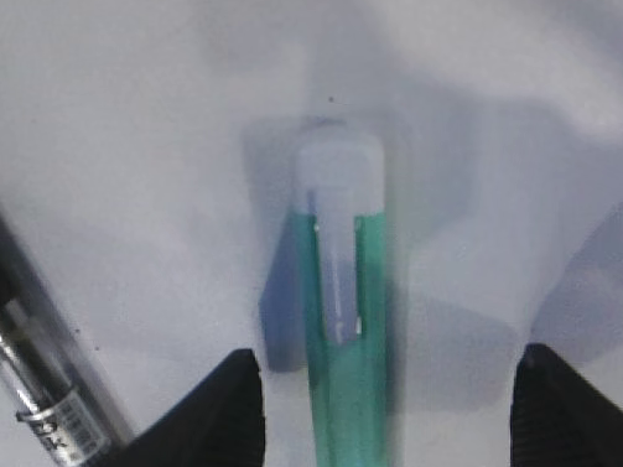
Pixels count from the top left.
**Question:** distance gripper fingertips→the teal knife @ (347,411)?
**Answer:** My estimate: 1.1 centimeters.

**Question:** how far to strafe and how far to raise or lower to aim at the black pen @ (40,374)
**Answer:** It needs 6.9 centimeters left and 0.3 centimeters down.

